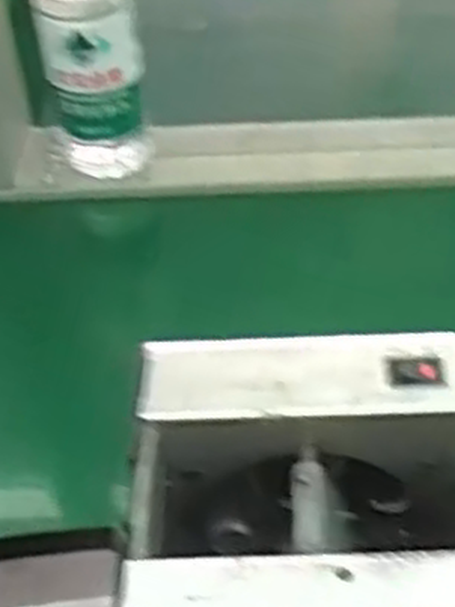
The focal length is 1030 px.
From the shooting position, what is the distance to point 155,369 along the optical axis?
0.382 meters

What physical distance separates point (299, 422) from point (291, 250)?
1.568 feet

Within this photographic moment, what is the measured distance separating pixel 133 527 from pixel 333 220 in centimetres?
54.0

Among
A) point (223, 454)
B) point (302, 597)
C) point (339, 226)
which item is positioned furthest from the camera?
point (339, 226)

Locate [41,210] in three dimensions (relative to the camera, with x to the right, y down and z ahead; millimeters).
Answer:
(-140, -70, 790)

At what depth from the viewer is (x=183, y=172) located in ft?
2.571

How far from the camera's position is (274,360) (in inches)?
15.05

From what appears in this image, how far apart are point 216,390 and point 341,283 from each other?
0.493 metres

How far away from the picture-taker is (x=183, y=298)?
842mm

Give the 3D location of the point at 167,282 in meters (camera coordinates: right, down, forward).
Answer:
(-0.048, -0.016, 0.835)

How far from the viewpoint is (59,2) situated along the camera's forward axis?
0.674 m

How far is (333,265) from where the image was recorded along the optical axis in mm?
852

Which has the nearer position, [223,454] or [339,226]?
[223,454]

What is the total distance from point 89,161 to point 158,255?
10.2 cm

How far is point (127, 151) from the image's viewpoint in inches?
30.28

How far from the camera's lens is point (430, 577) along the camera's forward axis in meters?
0.311

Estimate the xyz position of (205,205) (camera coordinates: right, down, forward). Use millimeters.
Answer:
(-17, -77, 822)

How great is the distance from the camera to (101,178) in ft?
2.513

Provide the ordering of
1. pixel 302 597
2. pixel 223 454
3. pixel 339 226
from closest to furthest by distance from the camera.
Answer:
pixel 302 597, pixel 223 454, pixel 339 226

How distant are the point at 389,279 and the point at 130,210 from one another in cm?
22.2

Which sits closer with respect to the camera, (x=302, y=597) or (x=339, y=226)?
(x=302, y=597)

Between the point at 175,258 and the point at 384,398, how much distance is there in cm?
47.7
